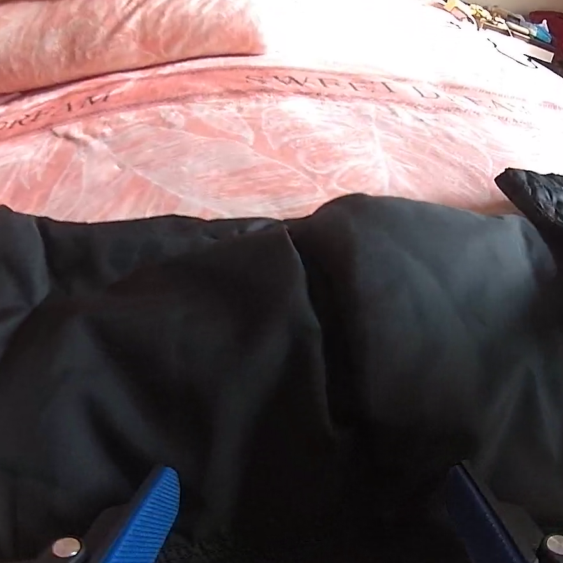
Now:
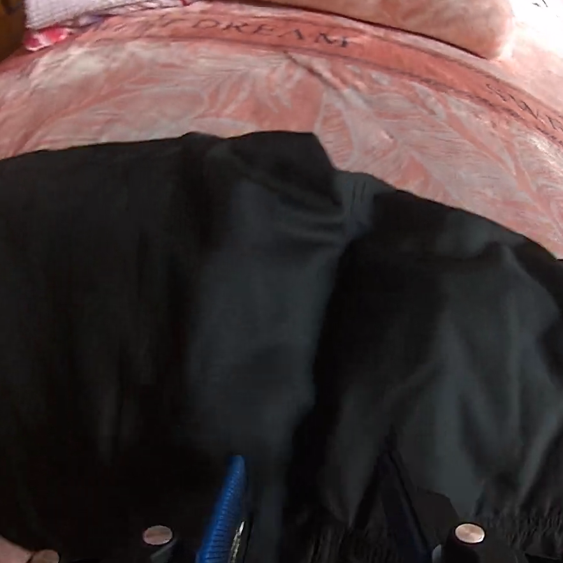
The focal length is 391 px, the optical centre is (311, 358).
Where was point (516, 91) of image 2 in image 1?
[284, 70]
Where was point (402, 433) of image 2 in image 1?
[36, 430]
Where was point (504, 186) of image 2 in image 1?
[235, 160]
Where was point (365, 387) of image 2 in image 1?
[5, 398]
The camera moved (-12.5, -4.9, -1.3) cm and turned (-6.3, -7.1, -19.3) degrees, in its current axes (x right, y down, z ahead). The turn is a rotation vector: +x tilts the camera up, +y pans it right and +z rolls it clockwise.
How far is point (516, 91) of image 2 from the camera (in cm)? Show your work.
In image 1: (284, 70)
Lens distortion: too large to triangulate
Depth ~ 37.3 cm
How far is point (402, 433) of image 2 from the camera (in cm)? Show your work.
In image 1: (36, 430)
Lens distortion: too large to triangulate
Depth ~ 14.6 cm
